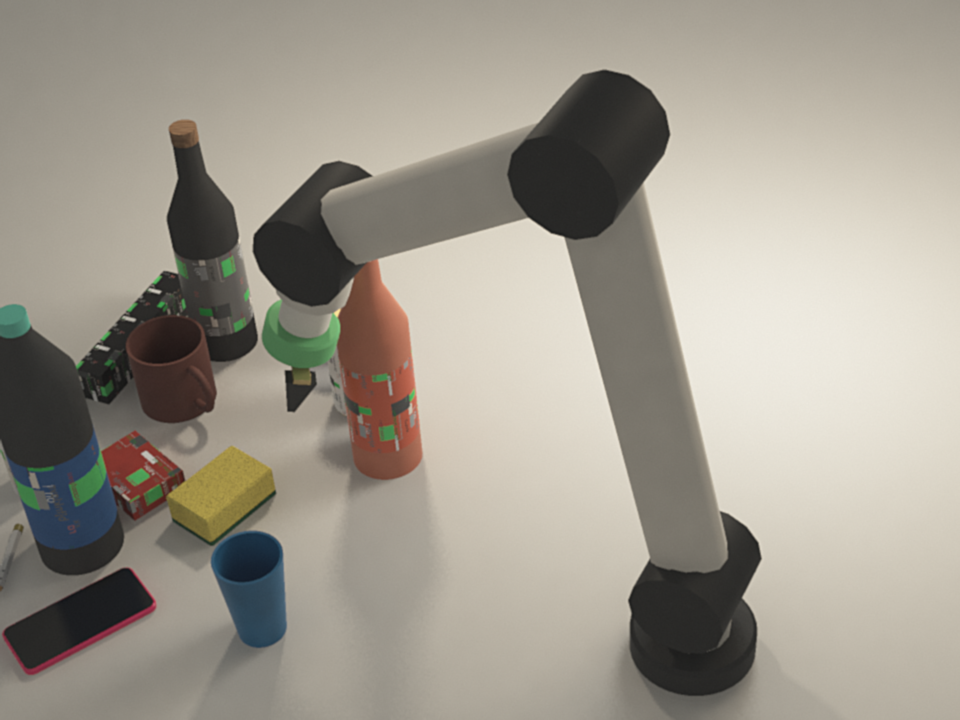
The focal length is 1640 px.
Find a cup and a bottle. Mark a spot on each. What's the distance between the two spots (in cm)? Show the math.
Cup: pixel (256, 598), depth ≈ 153.5 cm
Bottle: pixel (209, 252), depth ≈ 181.5 cm
Difference across the image ≈ 35.5 cm
Depth difference = 181.5 - 153.5 = 28.0 cm
Straight-line distance = √(difference across the image² + depth difference²) = √(35.5² + 28.0²) = 45.2 cm
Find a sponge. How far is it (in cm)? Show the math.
Position in the image: (221, 495)
Opposite edges: (182, 527), (260, 463)
Size in pixels = √((260 - 182)² + (527 - 463)²) = 101 px
Physical size ≈ 10.4 cm
Distance = focal length × physical size / size in pixels = 1640 × 10.4 / 101 = 168.9 cm
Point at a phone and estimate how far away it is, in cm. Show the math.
Position in the image: (78, 620)
Opposite edges: (14, 654), (144, 585)
Size in pixels = √((144 - 14)² + (654 - 585)²) = 147 px
Physical size ≈ 14.2 cm
Distance = focal length × physical size / size in pixels = 1640 × 14.2 / 147 = 158.4 cm
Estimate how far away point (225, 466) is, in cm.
173.1
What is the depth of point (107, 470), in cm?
175.2
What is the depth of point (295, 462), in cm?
178.5
